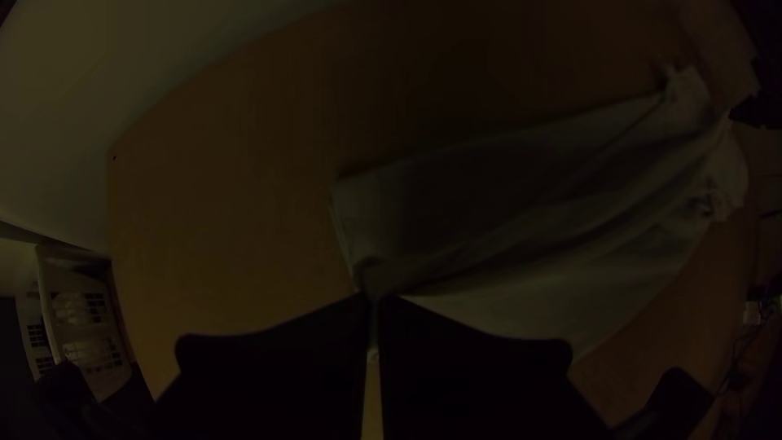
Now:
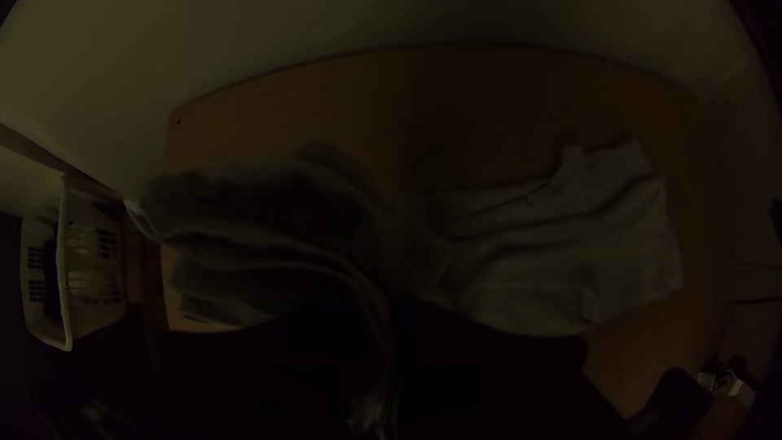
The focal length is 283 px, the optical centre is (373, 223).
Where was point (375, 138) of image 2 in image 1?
[327, 109]
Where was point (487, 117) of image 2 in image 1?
[467, 53]
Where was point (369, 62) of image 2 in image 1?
[306, 27]
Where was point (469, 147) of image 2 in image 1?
[455, 92]
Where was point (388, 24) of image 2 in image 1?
out of view
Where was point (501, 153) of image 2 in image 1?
[497, 92]
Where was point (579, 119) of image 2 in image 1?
[573, 41]
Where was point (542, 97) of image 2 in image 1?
[525, 23]
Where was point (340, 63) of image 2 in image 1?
[271, 38]
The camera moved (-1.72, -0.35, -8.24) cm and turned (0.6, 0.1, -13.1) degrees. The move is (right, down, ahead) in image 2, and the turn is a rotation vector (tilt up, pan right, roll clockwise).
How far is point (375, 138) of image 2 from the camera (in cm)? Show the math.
Same point in image 1: (327, 109)
Lens distortion: too large to triangulate
Estimated depth: about 29.3 cm
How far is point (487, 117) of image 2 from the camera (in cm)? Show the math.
Same point in image 1: (467, 53)
Lens distortion: too large to triangulate
Estimated depth: about 29.3 cm
